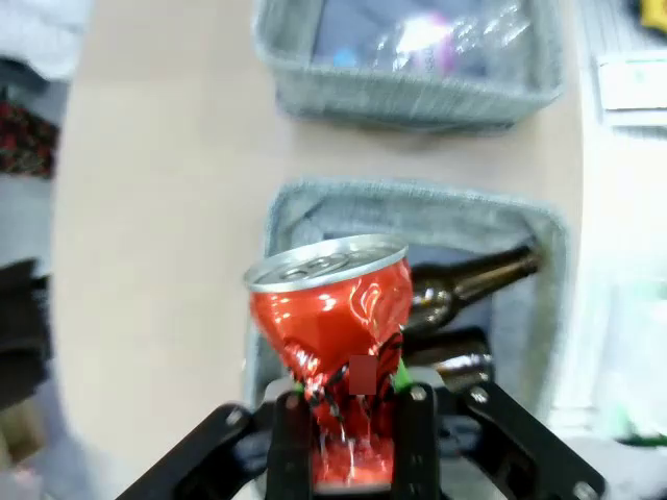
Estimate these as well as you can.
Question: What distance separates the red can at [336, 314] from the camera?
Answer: Looks like 10.9 centimetres.

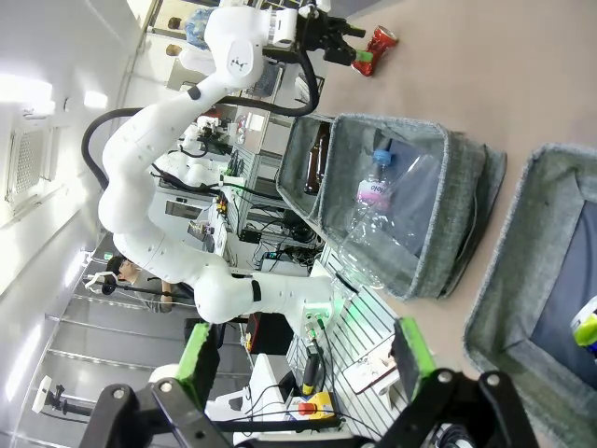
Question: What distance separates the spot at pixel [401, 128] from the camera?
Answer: Looks like 42.1 centimetres.

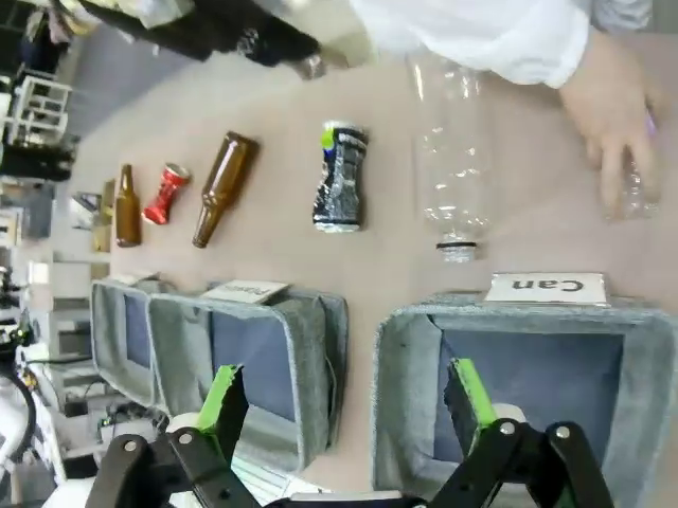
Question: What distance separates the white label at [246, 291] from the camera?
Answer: Looks like 51.0 centimetres.

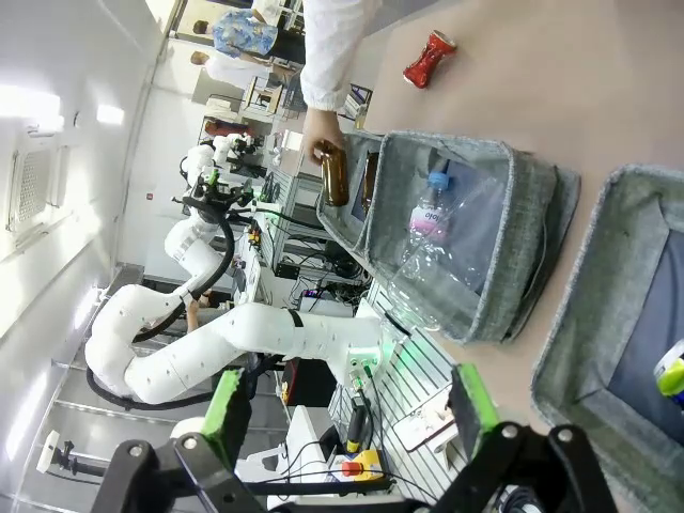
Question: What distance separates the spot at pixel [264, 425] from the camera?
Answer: Looks like 354.8 centimetres.

